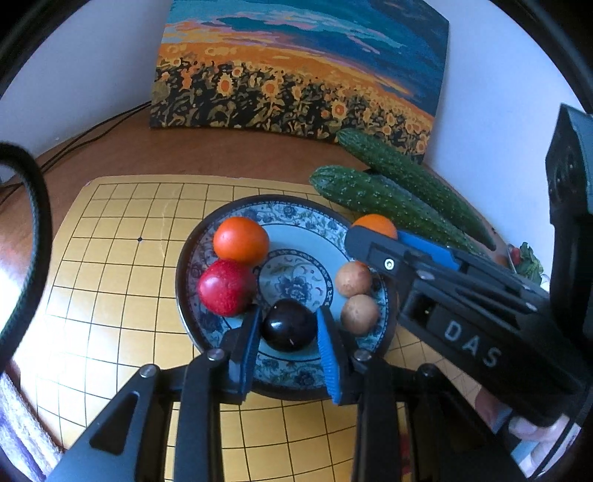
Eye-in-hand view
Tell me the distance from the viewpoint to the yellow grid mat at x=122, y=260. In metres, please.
0.129 m
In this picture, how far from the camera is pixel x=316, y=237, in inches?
7.2 in
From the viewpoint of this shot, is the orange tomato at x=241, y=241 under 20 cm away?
yes
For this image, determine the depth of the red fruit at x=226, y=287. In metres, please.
0.106 m
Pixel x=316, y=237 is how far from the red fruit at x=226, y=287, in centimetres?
9.7 cm
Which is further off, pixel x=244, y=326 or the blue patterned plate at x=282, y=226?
the blue patterned plate at x=282, y=226
